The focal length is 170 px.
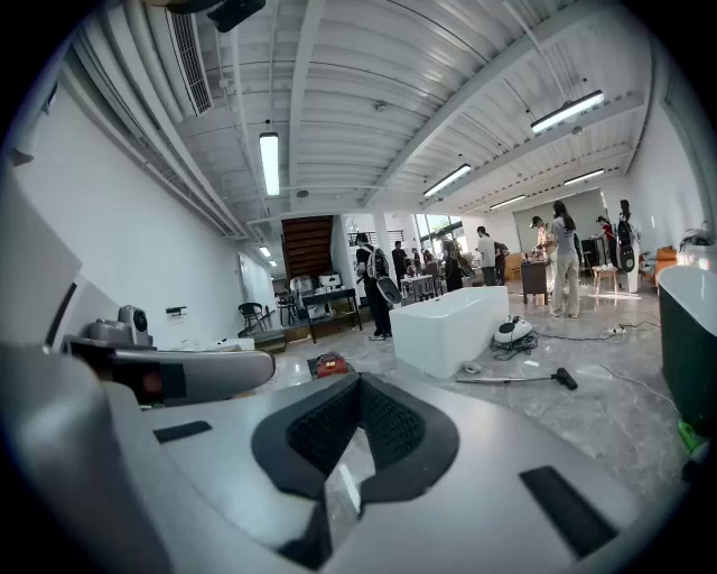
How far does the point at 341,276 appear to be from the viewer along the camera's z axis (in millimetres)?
4674

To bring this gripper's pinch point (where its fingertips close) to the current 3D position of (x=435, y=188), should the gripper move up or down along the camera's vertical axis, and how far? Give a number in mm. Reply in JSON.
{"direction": "up", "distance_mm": 2117}

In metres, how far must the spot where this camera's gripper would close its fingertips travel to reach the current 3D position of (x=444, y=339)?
1.415

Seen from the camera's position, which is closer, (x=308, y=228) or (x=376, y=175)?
(x=376, y=175)

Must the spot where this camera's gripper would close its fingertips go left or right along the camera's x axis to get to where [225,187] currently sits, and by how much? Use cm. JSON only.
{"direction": "left", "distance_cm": 218.2}

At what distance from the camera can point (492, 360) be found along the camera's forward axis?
4.362 ft

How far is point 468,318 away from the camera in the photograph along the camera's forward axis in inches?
55.44

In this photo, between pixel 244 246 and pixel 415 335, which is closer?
pixel 415 335

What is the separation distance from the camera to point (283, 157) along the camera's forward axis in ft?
6.252

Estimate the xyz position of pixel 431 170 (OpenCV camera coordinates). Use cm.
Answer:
(144.4, -241.7, 289.8)

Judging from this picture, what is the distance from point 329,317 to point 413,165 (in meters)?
3.401

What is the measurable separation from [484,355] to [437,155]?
10.499ft

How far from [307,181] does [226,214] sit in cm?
152.6

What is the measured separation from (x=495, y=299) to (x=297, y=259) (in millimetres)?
4781

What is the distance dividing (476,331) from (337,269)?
3911mm

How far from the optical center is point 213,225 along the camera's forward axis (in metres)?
2.569

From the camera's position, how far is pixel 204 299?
81.72 inches

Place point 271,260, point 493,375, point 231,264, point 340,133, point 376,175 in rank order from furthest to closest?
1. point 271,260
2. point 231,264
3. point 376,175
4. point 340,133
5. point 493,375

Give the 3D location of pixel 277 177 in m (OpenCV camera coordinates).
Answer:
(-1.121, -1.489, 1.884)

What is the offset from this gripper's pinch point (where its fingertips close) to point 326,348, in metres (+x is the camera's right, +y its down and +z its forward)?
(-0.565, 0.922, 2.570)

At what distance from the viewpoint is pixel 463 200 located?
14.502ft

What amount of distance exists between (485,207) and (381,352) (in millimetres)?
5728

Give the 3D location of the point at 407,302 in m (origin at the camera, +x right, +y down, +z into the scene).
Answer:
(1.276, 0.363, 4.584)

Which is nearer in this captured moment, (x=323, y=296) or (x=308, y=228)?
(x=323, y=296)

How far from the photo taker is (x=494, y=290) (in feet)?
5.837

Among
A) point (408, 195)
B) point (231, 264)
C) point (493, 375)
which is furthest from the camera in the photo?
point (408, 195)

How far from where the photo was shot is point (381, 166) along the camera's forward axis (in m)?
2.626
